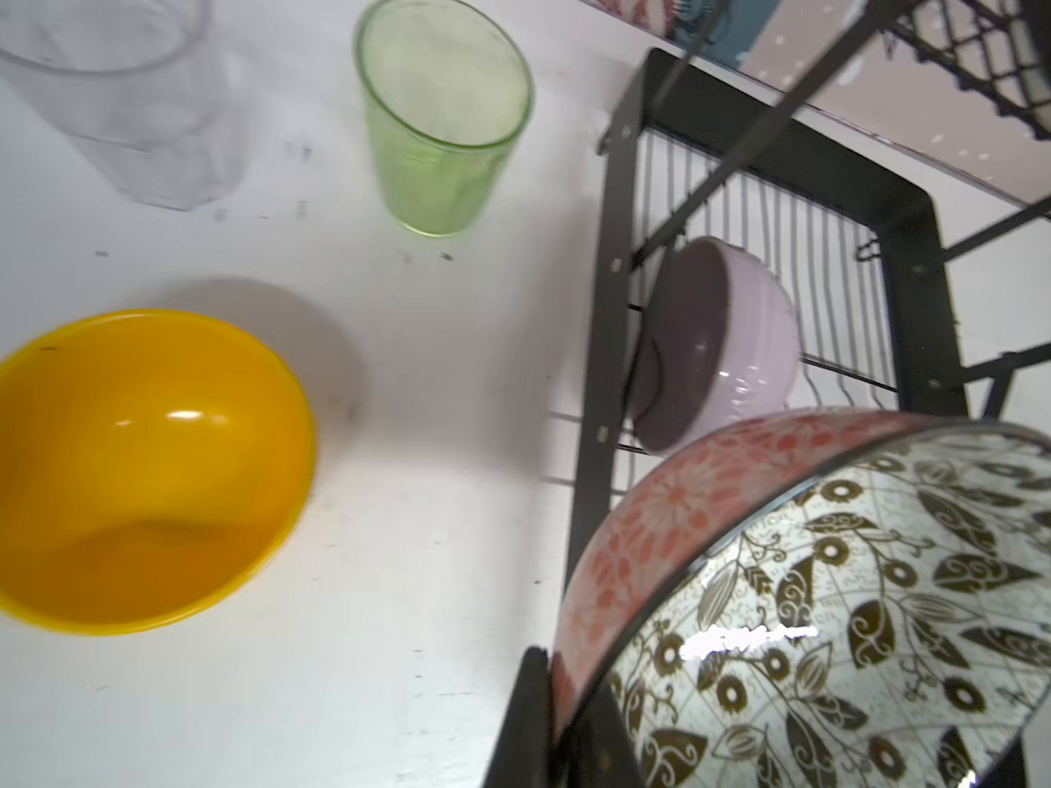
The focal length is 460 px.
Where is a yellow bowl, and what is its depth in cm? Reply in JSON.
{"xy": [123, 476], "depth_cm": 20.2}
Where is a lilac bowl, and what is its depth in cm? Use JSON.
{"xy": [719, 339], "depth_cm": 20.7}
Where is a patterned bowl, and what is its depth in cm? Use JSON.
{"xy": [824, 611], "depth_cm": 13.5}
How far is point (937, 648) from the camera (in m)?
0.119
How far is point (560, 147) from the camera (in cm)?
34.8
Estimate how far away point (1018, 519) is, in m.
0.100
